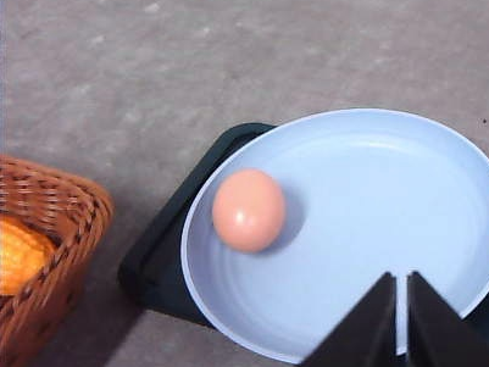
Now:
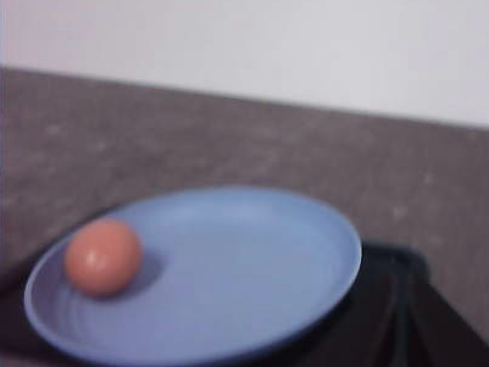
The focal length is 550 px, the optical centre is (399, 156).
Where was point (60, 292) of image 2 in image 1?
[211, 244]
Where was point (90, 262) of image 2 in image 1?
[239, 221]
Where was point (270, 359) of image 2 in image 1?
hidden
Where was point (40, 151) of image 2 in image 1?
[148, 42]
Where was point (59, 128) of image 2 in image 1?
[158, 6]
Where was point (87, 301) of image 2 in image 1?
[238, 255]
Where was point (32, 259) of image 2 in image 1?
[175, 198]
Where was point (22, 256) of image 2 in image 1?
[164, 191]
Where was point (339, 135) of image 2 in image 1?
[455, 1]
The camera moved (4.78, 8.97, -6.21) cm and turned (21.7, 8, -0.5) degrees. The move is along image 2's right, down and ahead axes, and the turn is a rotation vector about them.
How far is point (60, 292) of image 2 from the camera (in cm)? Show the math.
In image 1: (211, 244)
Lens distortion: small
With the camera's turn undone = (211, 244) rotated by (-21.7, -8, 0.5) degrees = (80, 497)
Shift in y = 497 - 292 = 205 px
Pixels from centre = 497 - 156 = 341 px
Depth = (focal length · move down - pixels from centre · move ahead) / shift = (550 · 8.97 - 341 · (-6.21)) / 205 = (4933.5 - (-2117.61)) / 205 = 7051.11 / 205 = 34.4 cm
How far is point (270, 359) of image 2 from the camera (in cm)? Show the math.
In image 1: hidden, so can't triangulate
Depth ≈ 31.4 cm
